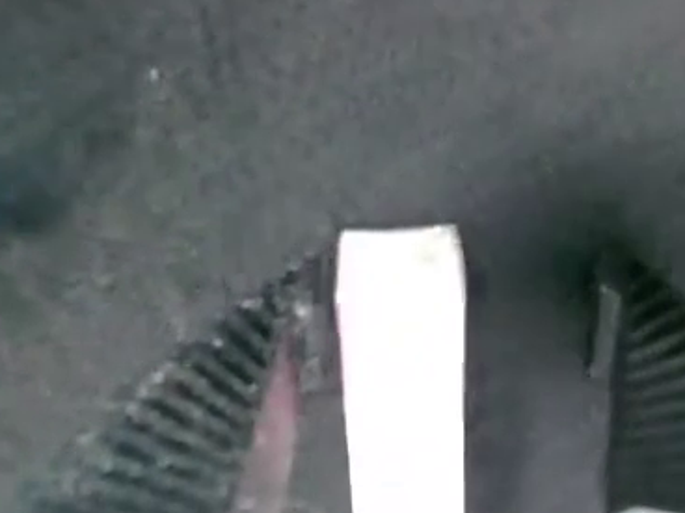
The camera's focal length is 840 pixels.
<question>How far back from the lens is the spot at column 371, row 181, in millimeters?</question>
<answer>Approximately 120 millimeters.</answer>
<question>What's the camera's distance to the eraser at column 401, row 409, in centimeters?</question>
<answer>I'd estimate 12.9 centimeters.</answer>
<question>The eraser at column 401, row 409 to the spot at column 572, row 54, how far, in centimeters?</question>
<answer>I'd say 5.8 centimeters.</answer>
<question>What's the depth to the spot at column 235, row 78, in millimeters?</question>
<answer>114 millimeters or so.</answer>
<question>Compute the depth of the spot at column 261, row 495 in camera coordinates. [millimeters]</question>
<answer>102 millimeters.</answer>
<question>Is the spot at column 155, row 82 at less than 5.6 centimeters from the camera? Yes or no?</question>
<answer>No</answer>
